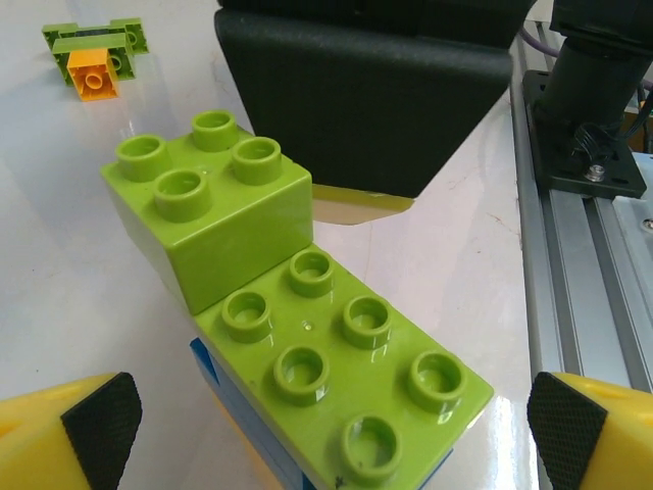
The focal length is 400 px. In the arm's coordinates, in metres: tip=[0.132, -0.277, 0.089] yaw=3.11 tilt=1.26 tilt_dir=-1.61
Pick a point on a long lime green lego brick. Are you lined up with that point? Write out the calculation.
Long lime green lego brick: at (368, 402)
Spot straight below the gripper: (333, 393)
Gap right in the image ≈ 0.005 m
Gap up in the image ≈ -0.015 m
Image right, in the arm's axes = (cos(yaw), sin(yaw)) = (cos(3.11), sin(3.11)) = (-1.000, 0.032)
Image up, in the arm's axes = (-sin(yaw), cos(yaw)) = (-0.032, -1.000)
Move = gap right * image right + gap up * image up = 0.005 * (-1.000, 0.032) + (-0.015) * (-0.032, -1.000) = (-0.005, 0.015) m
Goal = tip + move = (0.132, -0.277) + (-0.005, 0.015) = (0.127, -0.262) m
Distance to move = sqrt((-0.005)^2 + 0.015^2) = 0.016 m
Lined up (within 0.02 m)? 0.016 < 0.02, so yes
